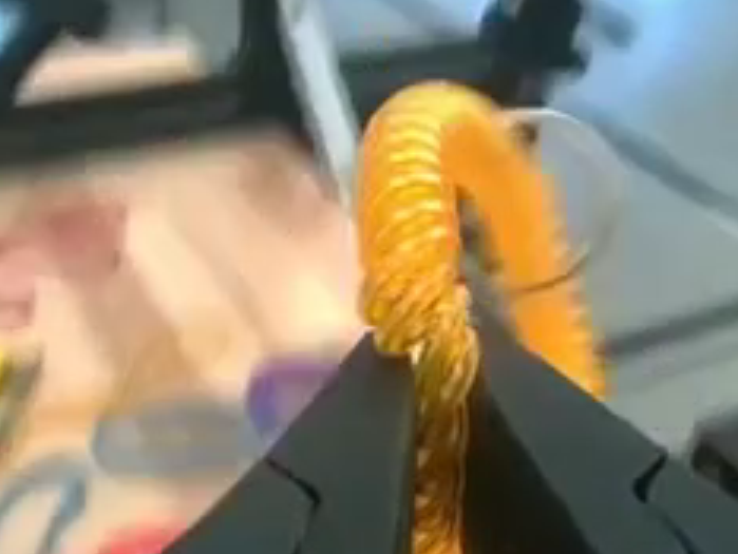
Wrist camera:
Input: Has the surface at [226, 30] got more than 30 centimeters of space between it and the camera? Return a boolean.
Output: true
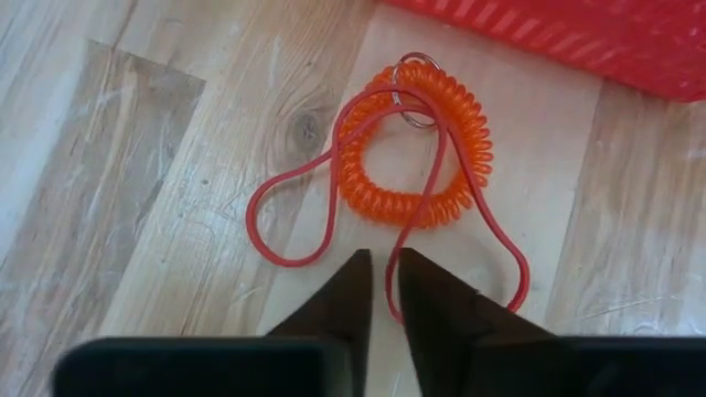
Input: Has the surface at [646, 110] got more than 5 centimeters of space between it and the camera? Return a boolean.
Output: true
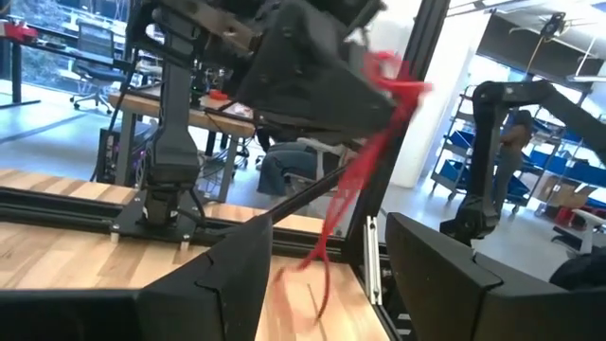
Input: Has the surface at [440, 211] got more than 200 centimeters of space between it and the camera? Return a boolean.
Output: true
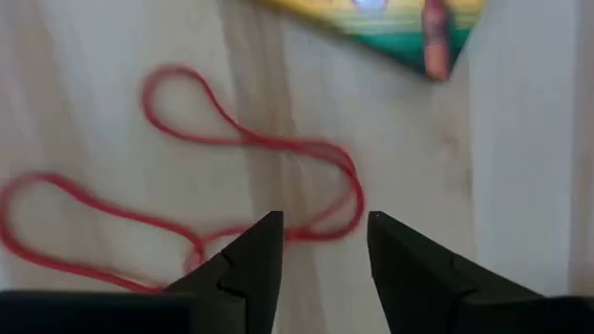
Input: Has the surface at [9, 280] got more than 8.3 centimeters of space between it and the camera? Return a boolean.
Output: true
